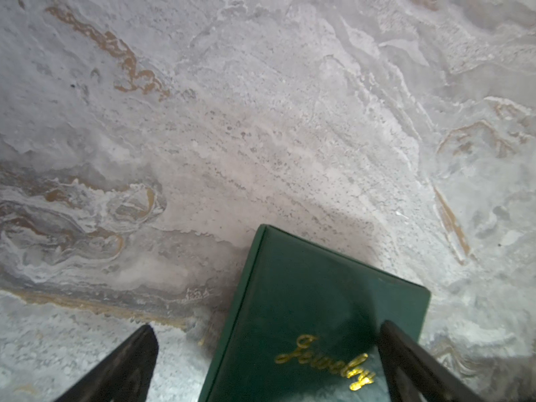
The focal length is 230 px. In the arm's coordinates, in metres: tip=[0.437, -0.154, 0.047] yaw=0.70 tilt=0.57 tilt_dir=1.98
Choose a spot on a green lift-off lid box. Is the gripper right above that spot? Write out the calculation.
Green lift-off lid box: at (314, 302)
Spot straight below the gripper: (267, 333)
Gap right in the picture ≈ 0.018 m
Gap up in the picture ≈ 0.014 m
Picture right, in the arm's axes = (cos(yaw), sin(yaw)) = (cos(0.70), sin(0.70)) = (0.765, 0.644)
Picture up, in the arm's axes = (-sin(yaw), cos(yaw)) = (-0.644, 0.765)
Move = gap right * picture right + gap up * picture up = 0.018 * (0.765, 0.644) + 0.014 * (-0.644, 0.765) = (0.005, 0.022) m
Goal = tip + move = (0.437, -0.154) + (0.005, 0.022) = (0.442, -0.132) m
Distance to move = sqrt(0.005^2 + 0.022^2) = 0.023 m
Lined up (within 0.02 m)? 0.023 >= 0.02, so no
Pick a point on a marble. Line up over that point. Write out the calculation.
Marble: at (385, 127)
Spot straight below the gripper: (267, 333)
Gap right in the picture ≈ 0.081 m
Gap up in the picture ≈ 0.099 m
Picture right, in the arm's axes = (cos(yaw), sin(yaw)) = (cos(0.70), sin(0.70)) = (0.765, 0.644)
Picture up, in the arm's axes = (-sin(yaw), cos(yaw)) = (-0.644, 0.765)
Move = gap right * picture right + gap up * picture up = 0.081 * (0.765, 0.644) + 0.099 * (-0.644, 0.765) = (-0.002, 0.128) m
Goal = tip + move = (0.437, -0.154) + (-0.002, 0.128) = (0.435, -0.026) m
Distance to move = sqrt((-0.002)^2 + 0.128^2) = 0.128 m
Lined up before moving (within 0.02 m)? 0.128 >= 0.02, so no
